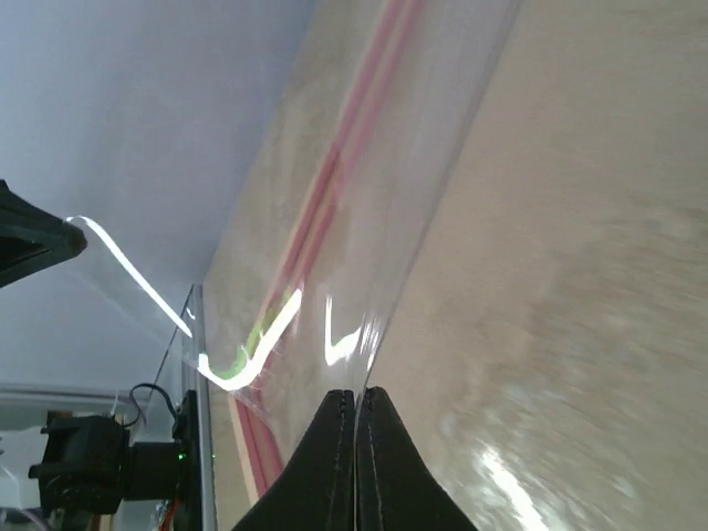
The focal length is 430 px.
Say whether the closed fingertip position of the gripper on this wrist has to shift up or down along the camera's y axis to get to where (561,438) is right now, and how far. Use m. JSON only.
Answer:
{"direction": "down", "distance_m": 0.029}

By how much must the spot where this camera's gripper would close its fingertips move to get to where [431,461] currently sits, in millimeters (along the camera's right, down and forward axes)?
(35, 59, 104)

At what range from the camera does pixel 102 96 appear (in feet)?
1.798

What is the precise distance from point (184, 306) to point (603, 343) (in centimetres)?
73.1

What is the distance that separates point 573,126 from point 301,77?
394 mm

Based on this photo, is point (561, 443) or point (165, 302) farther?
point (165, 302)

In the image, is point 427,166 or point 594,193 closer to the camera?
point 594,193

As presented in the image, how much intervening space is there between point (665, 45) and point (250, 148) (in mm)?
559

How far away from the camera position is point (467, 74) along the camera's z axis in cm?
24.5

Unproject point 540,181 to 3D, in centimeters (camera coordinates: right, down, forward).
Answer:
(8.0, -3.5, 18.5)

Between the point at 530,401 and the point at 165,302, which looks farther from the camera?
the point at 165,302

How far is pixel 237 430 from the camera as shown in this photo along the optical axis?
36.6 cm

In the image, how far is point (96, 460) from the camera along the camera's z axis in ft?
1.444

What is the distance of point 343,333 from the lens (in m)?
0.292

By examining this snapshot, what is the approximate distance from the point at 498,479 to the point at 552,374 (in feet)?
0.156

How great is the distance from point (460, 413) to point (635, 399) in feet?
0.245

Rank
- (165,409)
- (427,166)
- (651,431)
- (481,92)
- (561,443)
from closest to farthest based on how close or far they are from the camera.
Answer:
(651,431), (561,443), (481,92), (427,166), (165,409)

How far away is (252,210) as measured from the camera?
54.5 centimetres

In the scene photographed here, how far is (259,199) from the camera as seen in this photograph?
532 mm

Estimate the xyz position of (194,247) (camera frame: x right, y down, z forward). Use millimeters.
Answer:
(-263, -26, 711)

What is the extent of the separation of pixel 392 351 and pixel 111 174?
0.542 m

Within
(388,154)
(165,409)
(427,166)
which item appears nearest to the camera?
(427,166)

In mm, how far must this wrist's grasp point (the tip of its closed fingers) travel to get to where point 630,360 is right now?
99

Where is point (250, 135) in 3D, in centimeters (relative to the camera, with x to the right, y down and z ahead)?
(-15.2, -18.7, 63.2)

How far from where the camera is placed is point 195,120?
598 millimetres

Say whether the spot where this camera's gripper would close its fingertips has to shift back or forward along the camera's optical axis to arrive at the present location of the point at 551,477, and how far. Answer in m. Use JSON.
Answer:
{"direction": "forward", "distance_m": 0.056}

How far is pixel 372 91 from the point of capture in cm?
33.9
